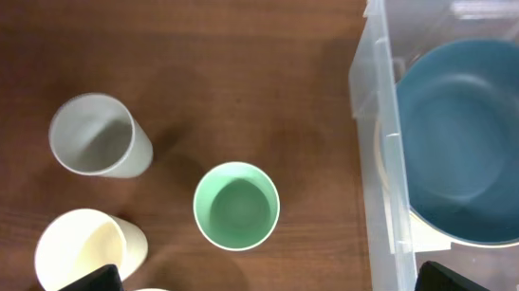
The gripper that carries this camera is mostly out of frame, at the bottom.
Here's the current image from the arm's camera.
With respect to the fingers, the blue bowl at (486, 99) is located on the right.
The gap between the jaw tips and the green cup at (237, 207) is about 26 centimeters.
